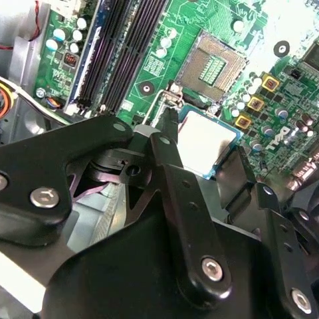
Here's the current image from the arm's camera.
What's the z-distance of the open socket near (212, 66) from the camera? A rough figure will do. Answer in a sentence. Its depth is about 8 inches.
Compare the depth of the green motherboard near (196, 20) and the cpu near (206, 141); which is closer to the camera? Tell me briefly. The cpu, by the look of it.
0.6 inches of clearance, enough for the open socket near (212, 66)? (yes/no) no
